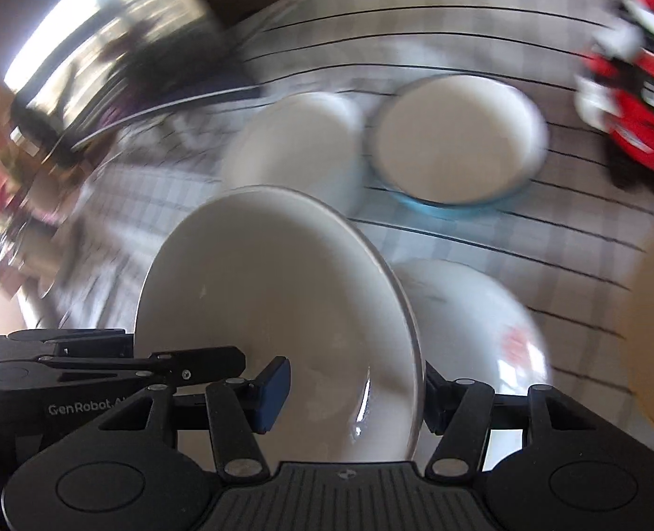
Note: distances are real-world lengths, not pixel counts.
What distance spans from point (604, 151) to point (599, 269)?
11.5cm

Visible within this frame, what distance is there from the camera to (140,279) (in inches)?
19.44

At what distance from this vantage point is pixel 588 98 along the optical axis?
176mm

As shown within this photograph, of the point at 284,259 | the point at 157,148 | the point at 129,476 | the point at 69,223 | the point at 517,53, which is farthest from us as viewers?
the point at 69,223

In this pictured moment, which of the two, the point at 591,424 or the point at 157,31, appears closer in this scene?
the point at 591,424

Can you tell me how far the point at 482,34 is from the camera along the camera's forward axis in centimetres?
26.2

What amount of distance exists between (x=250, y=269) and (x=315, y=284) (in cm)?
3.4

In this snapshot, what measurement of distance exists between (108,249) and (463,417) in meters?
0.699

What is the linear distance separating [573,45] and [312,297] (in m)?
0.334

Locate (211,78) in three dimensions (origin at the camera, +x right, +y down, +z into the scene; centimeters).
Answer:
(-13.1, -21.0, 34.0)

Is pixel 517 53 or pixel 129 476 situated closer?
pixel 129 476

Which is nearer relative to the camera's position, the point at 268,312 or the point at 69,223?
the point at 268,312

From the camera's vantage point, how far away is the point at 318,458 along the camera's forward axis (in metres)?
0.143

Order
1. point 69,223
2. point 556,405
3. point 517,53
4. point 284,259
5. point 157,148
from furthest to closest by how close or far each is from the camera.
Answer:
point 69,223 > point 157,148 > point 517,53 > point 284,259 > point 556,405

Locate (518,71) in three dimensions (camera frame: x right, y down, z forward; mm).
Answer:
(177, -187, 260)

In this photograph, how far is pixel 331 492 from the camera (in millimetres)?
49

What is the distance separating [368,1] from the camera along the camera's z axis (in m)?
0.286

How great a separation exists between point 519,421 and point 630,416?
222mm

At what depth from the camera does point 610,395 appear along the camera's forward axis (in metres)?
0.191

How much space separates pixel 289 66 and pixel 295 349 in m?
0.366

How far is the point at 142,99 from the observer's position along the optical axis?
0.438 metres

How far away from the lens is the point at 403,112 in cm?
30.1

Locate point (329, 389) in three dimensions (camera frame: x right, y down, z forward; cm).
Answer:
(0.1, 5.5, 15.1)
